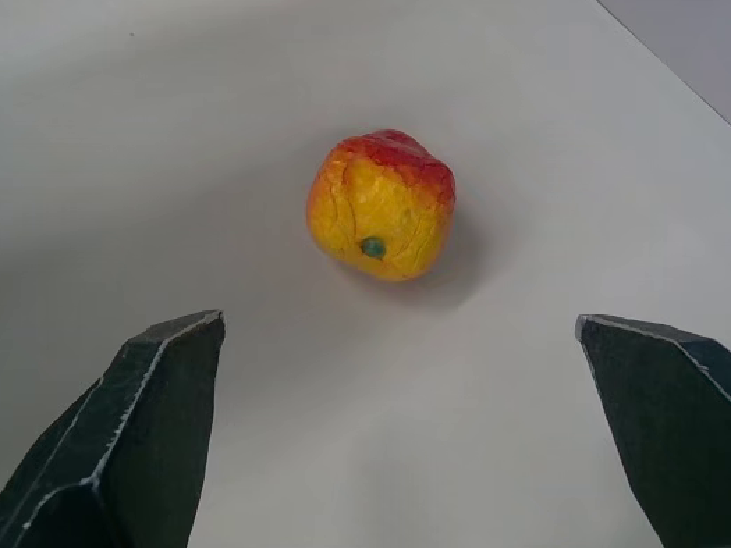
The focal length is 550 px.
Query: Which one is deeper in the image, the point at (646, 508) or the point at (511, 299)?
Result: point at (511, 299)
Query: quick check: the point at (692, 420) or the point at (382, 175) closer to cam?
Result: point at (692, 420)
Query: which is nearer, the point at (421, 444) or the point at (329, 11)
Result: point at (421, 444)
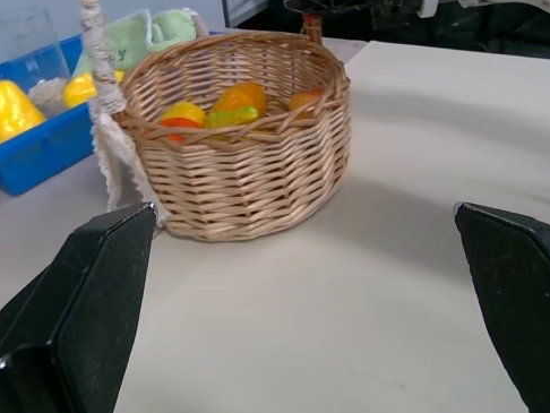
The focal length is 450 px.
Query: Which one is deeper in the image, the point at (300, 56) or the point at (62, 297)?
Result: point at (300, 56)
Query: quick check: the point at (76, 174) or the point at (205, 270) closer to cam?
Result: point at (205, 270)
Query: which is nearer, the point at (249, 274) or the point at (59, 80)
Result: point at (249, 274)
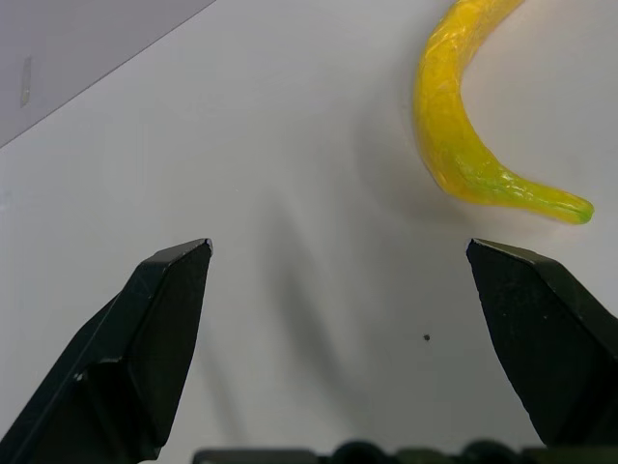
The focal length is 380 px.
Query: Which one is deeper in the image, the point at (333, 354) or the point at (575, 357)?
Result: point at (333, 354)
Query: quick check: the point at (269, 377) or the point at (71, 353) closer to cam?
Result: point at (71, 353)
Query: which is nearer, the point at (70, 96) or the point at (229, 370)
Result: point at (229, 370)
